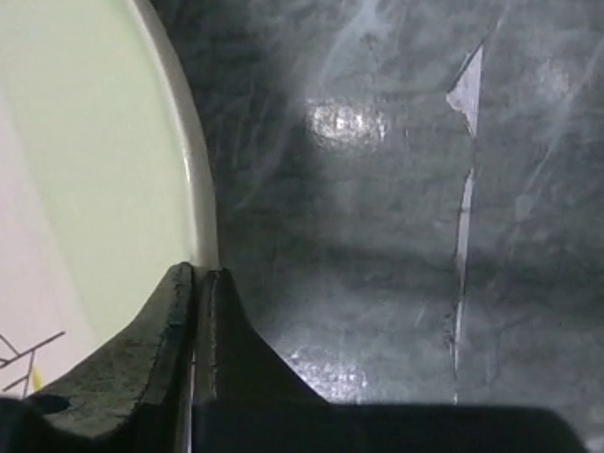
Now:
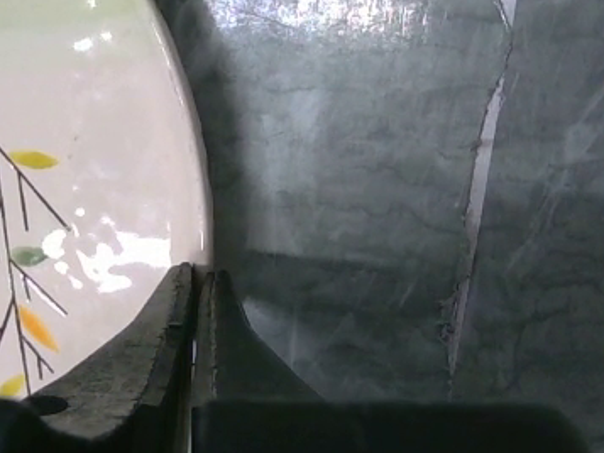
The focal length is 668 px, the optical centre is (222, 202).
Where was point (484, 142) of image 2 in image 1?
[464, 210]
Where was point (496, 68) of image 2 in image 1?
[468, 162]
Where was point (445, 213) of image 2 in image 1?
[442, 258]
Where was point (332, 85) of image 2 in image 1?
[361, 176]
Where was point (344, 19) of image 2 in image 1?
[368, 133]
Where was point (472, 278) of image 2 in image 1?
[464, 301]
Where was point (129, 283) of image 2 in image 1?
hidden
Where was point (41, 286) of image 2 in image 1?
hidden
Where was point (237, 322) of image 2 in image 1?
on the gripper
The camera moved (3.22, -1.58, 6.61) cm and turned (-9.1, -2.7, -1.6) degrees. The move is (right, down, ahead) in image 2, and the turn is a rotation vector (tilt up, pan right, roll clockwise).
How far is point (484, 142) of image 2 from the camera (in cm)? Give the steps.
In image 1: (464, 210)
Lens distortion: small
Corrected for the turn = (464, 210) rotated by (9.1, 2.7, 1.6) degrees = (504, 110)
Disparity in y = 110 - 142 = -32 px
Pixels from centre = 110 - 202 = -92 px
Depth = (focal length × move down - pixels from centre × move ahead) / disparity = (668 × (-1.58) - (-92) × 6.61) / (-32) = (-1055.44 - (-608.12)) / (-32) = -447.32 / (-32) = 14.0 cm
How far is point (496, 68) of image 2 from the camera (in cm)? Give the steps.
In image 1: (468, 162)
Lens distortion: small
Corrected for the turn = (468, 162) rotated by (9.1, 2.7, 1.6) degrees = (513, 59)
Disparity in x = 513 - 496 = 17 px
Pixels from centre = 513 - 222 = 291 px
Depth = (focal length × move right - pixels from centre × move ahead) / disparity = (668 × 3.22 - 291 × 6.61) / 17 = (2150.96 - 1923.51) / 17 = 227.45 / 17 = 13.4 cm
